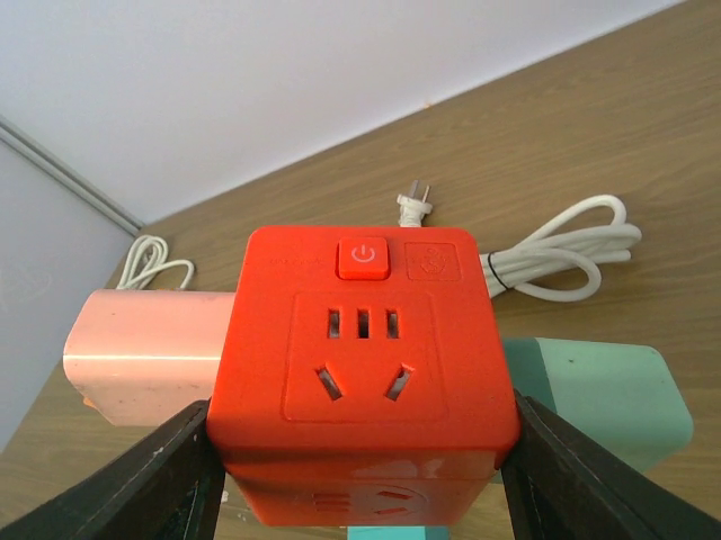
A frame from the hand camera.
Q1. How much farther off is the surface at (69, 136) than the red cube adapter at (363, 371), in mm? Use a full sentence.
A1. With the red cube adapter at (363, 371) set to zero depth, the surface at (69, 136) sits at 645 millimeters.

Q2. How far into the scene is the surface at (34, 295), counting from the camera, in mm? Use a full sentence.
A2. The estimated depth of the surface at (34, 295) from the camera is 735 millimeters.

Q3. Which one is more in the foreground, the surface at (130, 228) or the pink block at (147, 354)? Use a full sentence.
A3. Of the two, the surface at (130, 228) and the pink block at (147, 354), the one nearest the camera is the pink block at (147, 354).

